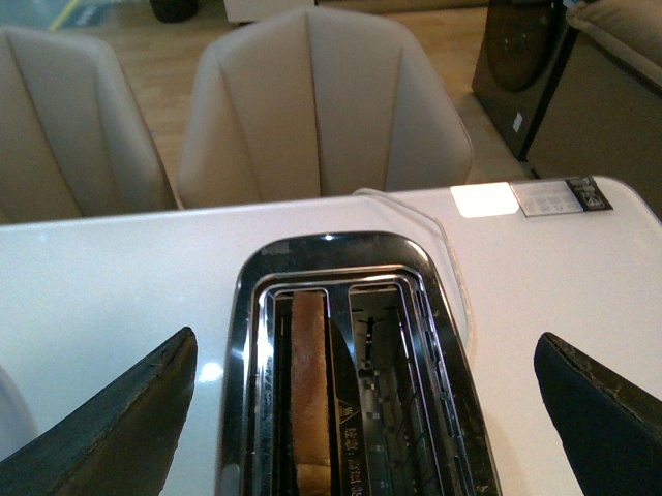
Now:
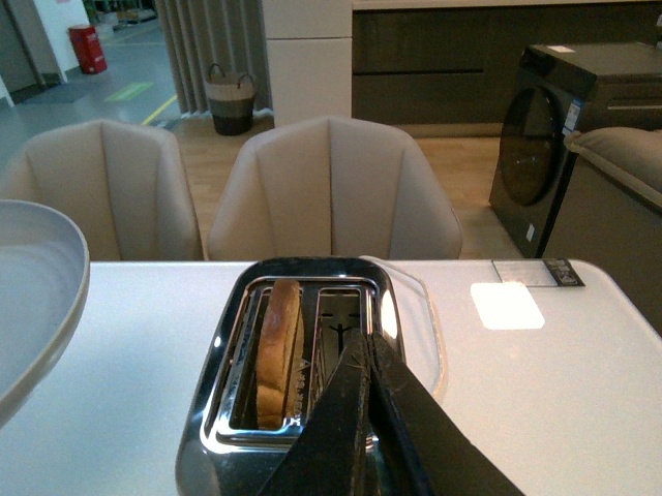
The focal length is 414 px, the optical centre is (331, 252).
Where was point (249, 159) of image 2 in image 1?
[213, 74]
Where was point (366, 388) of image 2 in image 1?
on the gripper
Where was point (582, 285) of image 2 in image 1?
[610, 208]
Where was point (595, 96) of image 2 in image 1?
out of view
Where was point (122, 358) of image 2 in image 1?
[104, 346]
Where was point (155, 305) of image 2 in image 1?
[130, 274]
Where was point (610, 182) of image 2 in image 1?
[616, 64]
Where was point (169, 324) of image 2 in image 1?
[151, 298]
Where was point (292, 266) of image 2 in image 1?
[306, 253]
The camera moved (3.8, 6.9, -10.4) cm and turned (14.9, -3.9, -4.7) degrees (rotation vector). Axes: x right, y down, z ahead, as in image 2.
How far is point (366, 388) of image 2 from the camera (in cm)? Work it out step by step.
Same point in image 1: it moves with the camera, so can't triangulate
Estimated depth ≈ 7.9 cm
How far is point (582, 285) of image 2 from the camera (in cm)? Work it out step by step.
Same point in image 1: (610, 208)
Lens distortion: small
Without the rotation = (610, 208) rotated by (-14.9, 3.9, 4.7) degrees = (656, 343)
Shift in x = 656 - 582 = 74 px
Pixels from centre = 656 - 331 = 325 px
Depth = (focal length × move right - pixels from centre × move ahead) / shift = (414 × 3.8 - 325 × (-10.4)) / 74 = (1573.2 - (-3380)) / 74 = 4953.2 / 74 = 66.9 cm
